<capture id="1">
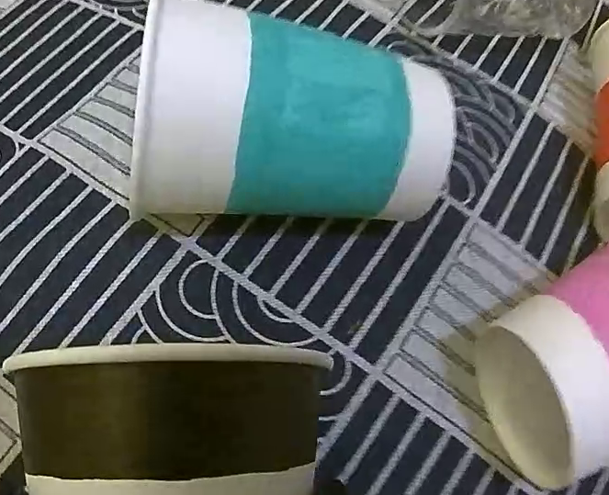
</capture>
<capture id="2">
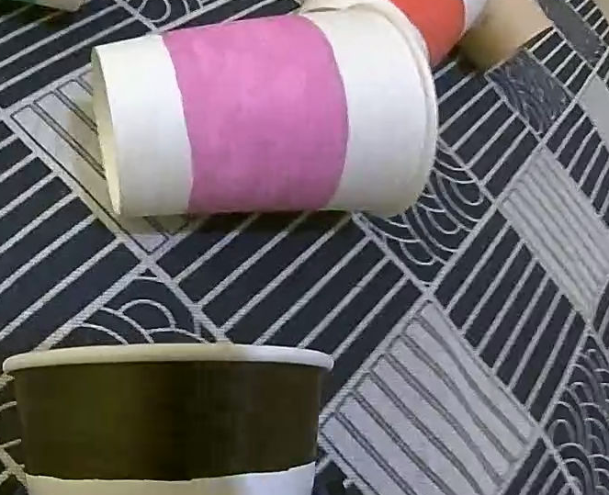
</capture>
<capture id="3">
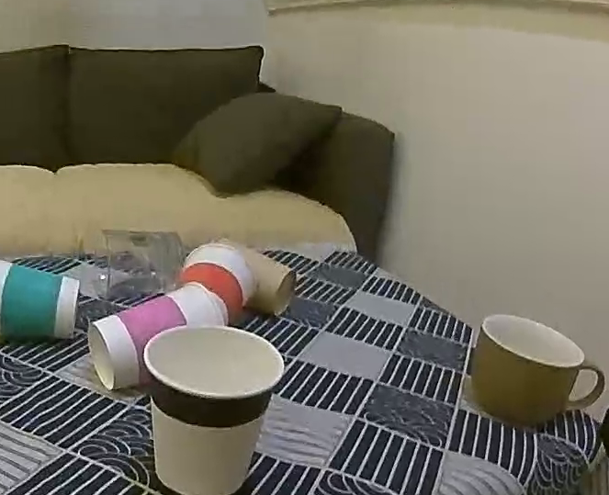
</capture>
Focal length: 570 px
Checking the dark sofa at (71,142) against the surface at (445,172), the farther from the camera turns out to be the dark sofa at (71,142).
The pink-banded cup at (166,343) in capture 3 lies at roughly 0.304m from the camera.
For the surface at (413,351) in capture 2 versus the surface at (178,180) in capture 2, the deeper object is the surface at (413,351) in capture 2.
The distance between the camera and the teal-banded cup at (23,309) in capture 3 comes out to 0.432m.
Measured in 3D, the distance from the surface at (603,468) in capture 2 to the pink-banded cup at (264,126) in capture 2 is 0.224m.
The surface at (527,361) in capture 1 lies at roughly 0.148m from the camera.
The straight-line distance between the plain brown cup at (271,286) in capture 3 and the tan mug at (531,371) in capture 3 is 0.267m.
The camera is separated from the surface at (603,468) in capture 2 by 0.235m.
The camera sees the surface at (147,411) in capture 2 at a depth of 0.089m.
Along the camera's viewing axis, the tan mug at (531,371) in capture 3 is 0.435m out.
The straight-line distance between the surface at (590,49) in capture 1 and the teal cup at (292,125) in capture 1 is 0.182m.
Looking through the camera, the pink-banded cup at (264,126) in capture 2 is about 0.151m away.
